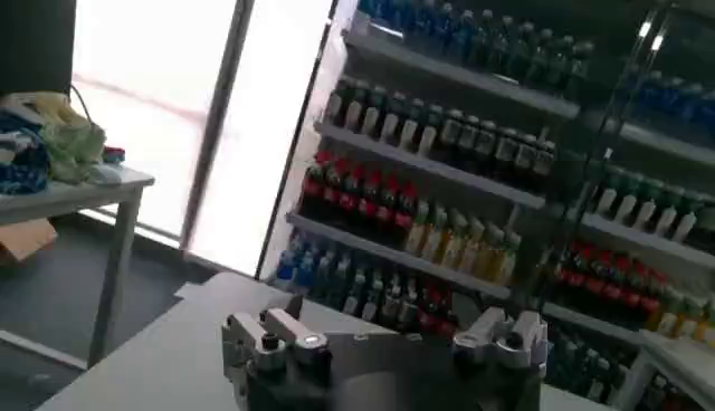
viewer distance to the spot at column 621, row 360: 57.2 in
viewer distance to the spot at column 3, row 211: 26.6 in
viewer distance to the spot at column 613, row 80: 46.5 in
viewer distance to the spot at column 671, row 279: 62.0 in
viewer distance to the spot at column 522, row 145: 53.1 in
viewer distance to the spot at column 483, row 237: 55.1 in
